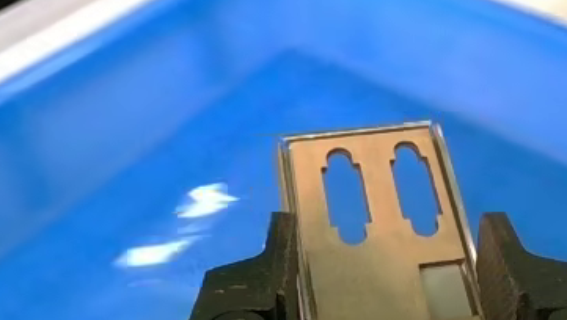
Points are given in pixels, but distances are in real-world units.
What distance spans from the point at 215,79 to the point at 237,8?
4.4 cm

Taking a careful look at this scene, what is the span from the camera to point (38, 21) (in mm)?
514

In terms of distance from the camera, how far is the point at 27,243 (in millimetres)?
355

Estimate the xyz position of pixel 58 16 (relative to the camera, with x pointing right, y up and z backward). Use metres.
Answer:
(-0.160, 0.102, -0.516)

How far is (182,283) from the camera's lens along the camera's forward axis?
1.072 feet

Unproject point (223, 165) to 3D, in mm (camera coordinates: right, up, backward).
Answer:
(-32, -4, -386)

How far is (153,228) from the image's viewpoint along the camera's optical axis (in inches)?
13.98

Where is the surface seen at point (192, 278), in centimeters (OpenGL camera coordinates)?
(-4.3, -5.7, -32.8)

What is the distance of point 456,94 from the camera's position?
1.280 feet

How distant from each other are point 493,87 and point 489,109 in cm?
1.4

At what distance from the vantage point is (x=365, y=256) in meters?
0.168

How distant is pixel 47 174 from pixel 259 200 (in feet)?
0.353

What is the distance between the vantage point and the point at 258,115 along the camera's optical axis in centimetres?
41.6

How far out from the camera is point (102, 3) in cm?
52.3

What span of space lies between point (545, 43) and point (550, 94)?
28 mm

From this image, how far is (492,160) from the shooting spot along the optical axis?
364 millimetres
